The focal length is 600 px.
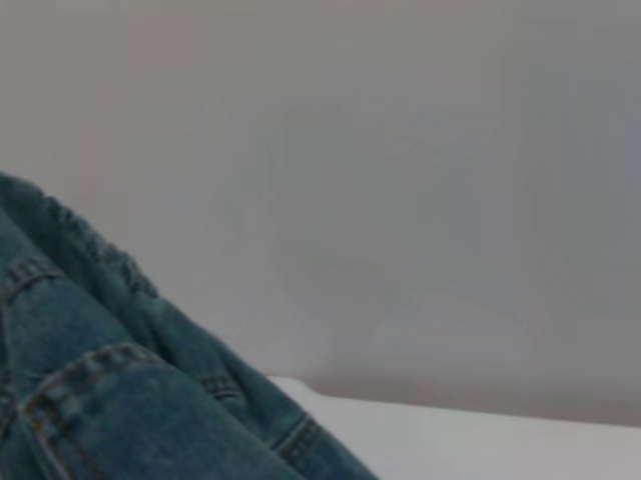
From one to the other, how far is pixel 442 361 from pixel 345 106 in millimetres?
183

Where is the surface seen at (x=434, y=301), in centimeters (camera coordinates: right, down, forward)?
(7.0, 4.0, 39.9)

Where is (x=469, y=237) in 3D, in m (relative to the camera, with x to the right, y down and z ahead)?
(0.087, -0.002, 0.370)

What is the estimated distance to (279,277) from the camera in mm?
443

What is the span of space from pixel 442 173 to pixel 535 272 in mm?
80

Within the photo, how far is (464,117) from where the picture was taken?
0.34 metres

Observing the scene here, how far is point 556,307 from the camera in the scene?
1.182 ft

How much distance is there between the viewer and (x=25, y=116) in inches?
18.70

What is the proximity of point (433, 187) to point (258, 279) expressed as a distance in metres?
0.15

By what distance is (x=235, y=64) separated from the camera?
0.39 meters

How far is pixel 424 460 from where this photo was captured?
1.193 feet

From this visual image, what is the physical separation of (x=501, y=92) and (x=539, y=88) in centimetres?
1.9

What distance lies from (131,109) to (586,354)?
340 millimetres

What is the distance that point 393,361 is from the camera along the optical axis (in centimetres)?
43.2

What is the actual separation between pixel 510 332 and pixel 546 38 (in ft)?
0.58

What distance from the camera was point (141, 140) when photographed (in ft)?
1.44

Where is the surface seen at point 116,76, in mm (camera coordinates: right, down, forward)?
(-146, -115, 425)

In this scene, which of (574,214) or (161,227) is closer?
(574,214)

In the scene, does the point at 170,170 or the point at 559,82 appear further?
the point at 170,170

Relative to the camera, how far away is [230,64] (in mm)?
389
